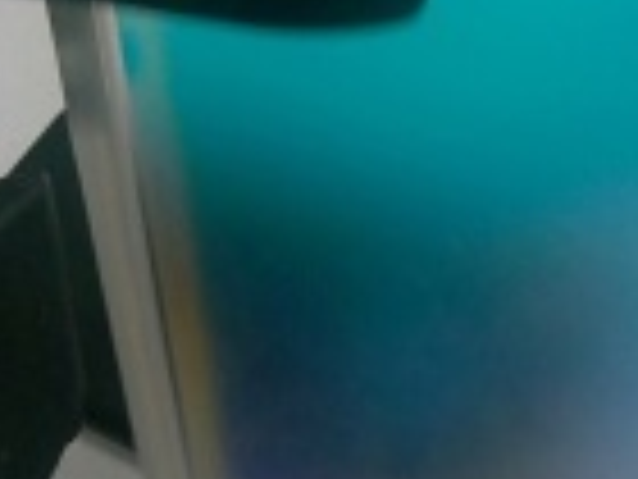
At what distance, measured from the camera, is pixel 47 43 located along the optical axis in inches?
12.55

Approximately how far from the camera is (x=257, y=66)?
0.095m

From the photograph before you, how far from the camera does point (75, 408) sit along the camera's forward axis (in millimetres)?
90

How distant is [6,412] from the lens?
0.081 metres

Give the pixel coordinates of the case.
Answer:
(553,244)

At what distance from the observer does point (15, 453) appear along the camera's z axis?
83mm

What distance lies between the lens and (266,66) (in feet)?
0.312
